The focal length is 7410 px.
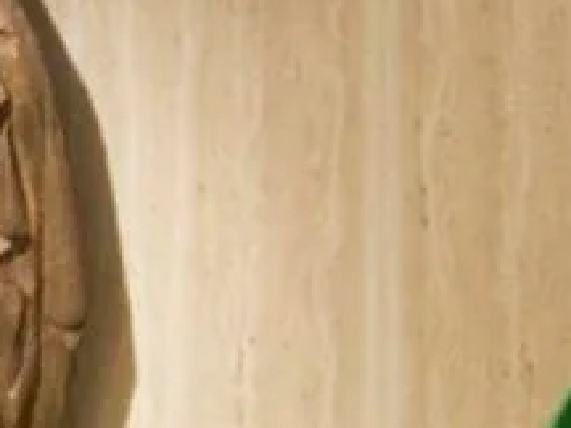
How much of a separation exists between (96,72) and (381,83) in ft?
2.08

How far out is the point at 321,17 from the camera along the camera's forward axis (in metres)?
16.0

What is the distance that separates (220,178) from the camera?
16.1 meters

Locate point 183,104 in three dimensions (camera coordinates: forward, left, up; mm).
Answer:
(16076, 221, 238)

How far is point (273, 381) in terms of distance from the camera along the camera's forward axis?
16.1 m

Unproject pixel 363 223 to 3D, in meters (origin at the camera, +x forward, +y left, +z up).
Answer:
(15.99, -0.17, -0.02)

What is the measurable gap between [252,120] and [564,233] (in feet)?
2.44

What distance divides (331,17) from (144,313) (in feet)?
2.53

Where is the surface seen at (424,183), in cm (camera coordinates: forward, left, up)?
(1593, -30, 7)

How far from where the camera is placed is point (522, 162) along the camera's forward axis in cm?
1582

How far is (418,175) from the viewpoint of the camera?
52.3 ft

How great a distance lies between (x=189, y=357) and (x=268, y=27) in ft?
2.43

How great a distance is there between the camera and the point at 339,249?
16.0 meters

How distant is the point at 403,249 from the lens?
16.0 metres

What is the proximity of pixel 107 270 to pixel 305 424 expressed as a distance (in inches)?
21.6

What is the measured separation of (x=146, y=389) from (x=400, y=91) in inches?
34.2

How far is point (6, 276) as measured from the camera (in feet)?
51.2

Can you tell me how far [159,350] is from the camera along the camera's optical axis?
16.1m
